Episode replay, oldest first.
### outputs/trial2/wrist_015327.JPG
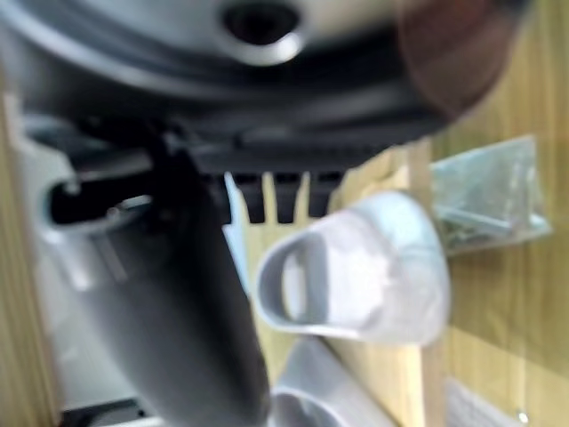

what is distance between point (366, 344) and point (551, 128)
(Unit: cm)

22.8 cm.

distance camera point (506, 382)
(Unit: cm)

28.0 cm.

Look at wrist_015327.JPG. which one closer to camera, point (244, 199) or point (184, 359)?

Point (184, 359).

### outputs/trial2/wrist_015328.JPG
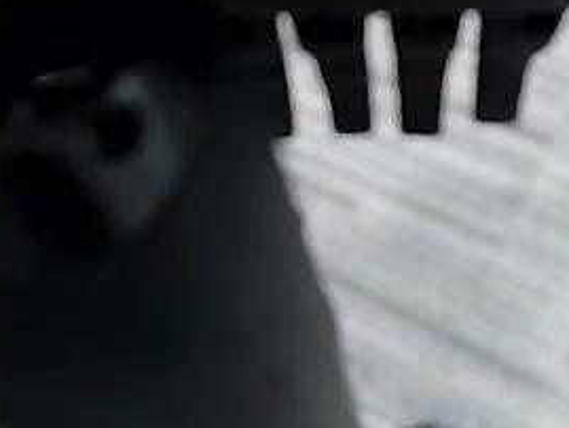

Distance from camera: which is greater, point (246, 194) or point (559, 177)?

Point (559, 177).

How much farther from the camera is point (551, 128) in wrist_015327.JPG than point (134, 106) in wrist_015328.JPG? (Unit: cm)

15.8 cm.

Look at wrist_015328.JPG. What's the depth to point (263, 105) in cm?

6.7 cm.

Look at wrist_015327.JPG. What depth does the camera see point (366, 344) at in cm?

18.4 cm.

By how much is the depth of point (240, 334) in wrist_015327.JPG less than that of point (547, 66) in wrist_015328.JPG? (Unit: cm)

51.5 cm.

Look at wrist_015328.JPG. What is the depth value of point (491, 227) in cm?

57.0 cm.

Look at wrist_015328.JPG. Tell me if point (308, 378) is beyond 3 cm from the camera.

Yes.

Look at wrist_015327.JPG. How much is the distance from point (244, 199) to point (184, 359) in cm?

8.3 cm.

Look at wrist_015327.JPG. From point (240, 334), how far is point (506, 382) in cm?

35.1 cm.

